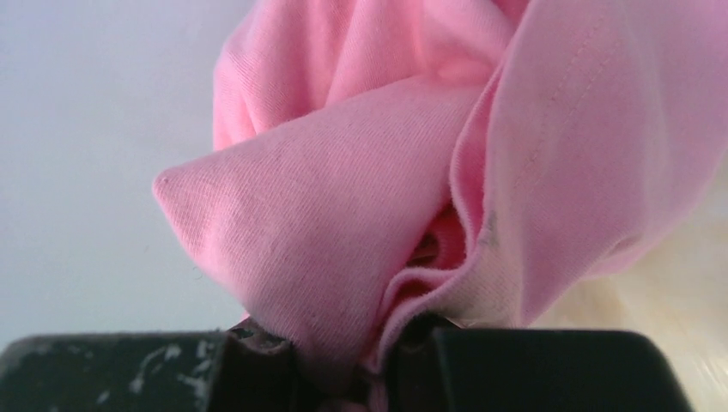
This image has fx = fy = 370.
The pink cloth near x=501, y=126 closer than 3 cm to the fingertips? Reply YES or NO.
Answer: NO
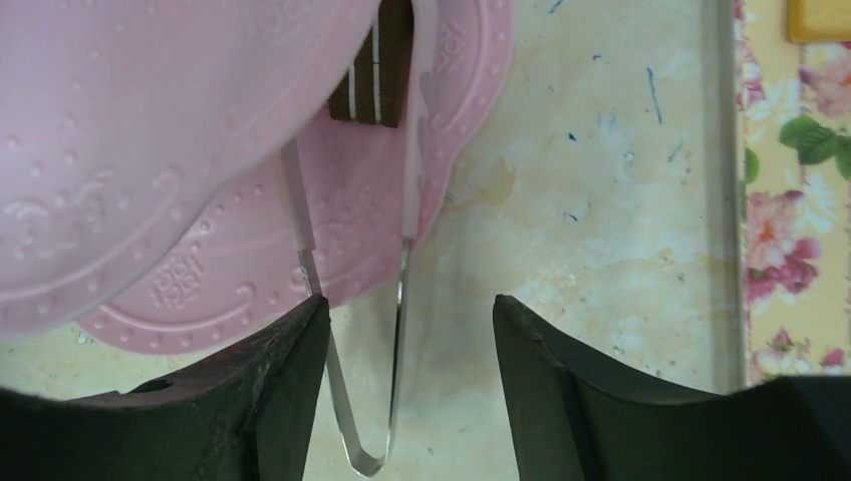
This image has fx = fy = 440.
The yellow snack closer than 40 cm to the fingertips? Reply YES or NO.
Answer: YES
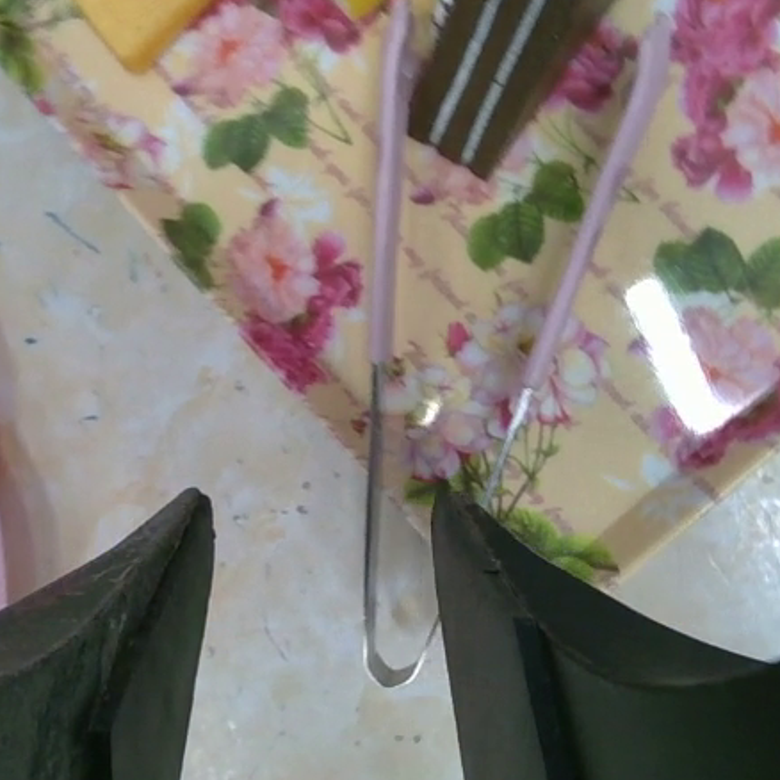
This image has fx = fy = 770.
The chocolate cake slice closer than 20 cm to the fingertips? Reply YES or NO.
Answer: YES
